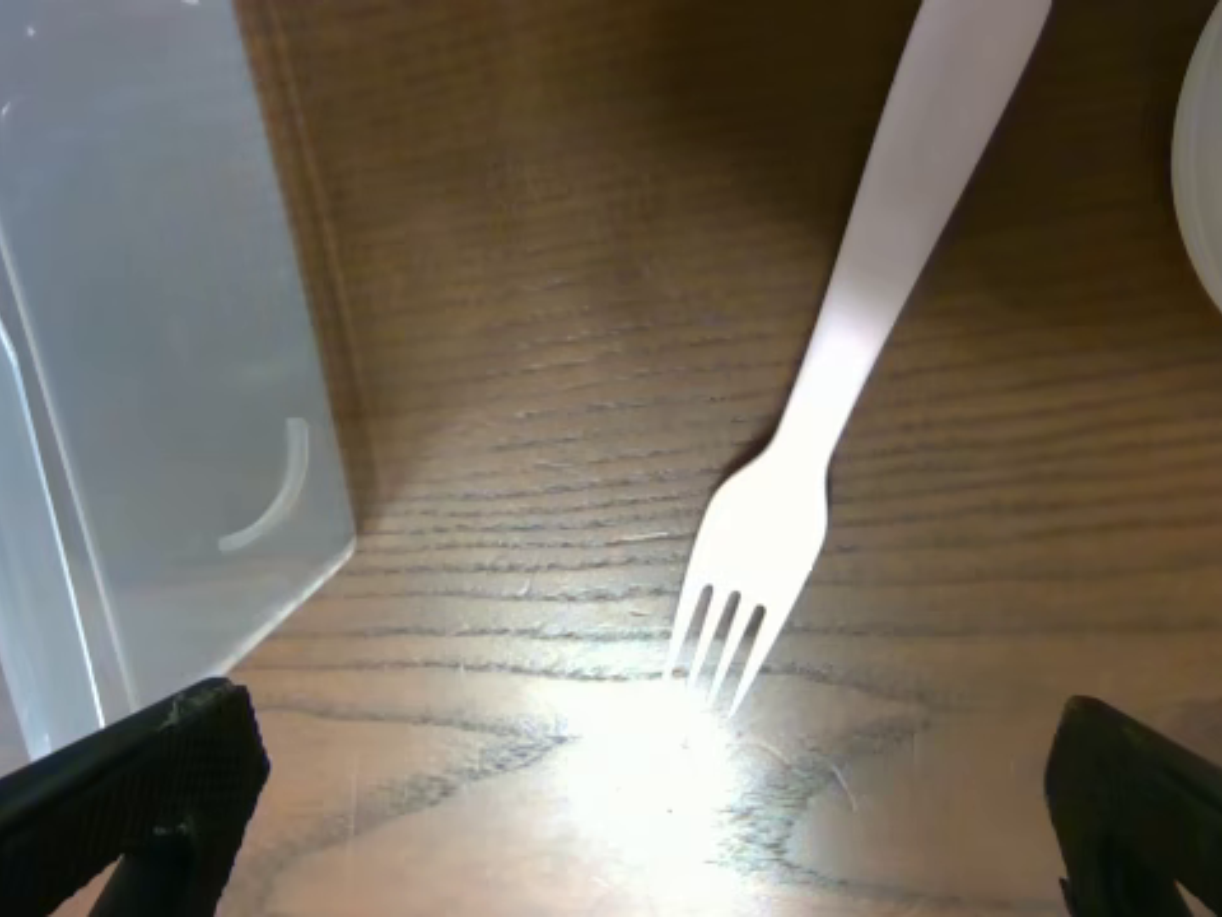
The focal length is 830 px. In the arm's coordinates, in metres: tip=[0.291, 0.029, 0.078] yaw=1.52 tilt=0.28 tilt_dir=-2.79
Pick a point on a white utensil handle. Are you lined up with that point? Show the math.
White utensil handle: at (973, 36)
Spot straight below the gripper: (688, 545)
Gap right in the image ≈ 0.051 m
Gap up in the image ≈ 0.102 m
Image right, in the arm's axes = (cos(yaw), sin(yaw)) = (cos(1.52), sin(1.52)) = (0.051, 0.999)
Image up, in the arm's axes = (-sin(yaw), cos(yaw)) = (-0.999, 0.051)
Move = gap right × image right + gap up × image up = 0.051 × (0.051, 0.999) + 0.102 × (-0.999, 0.051) = (-0.099, 0.056) m
New position = tip + move = (0.291, 0.029) + (-0.099, 0.056) = (0.192, 0.085) m
Distance to move = √((-0.099)² + 0.056²) = 0.114 m
Lined up (within 0.02 m)? 0.114 ≥ 0.02, so no
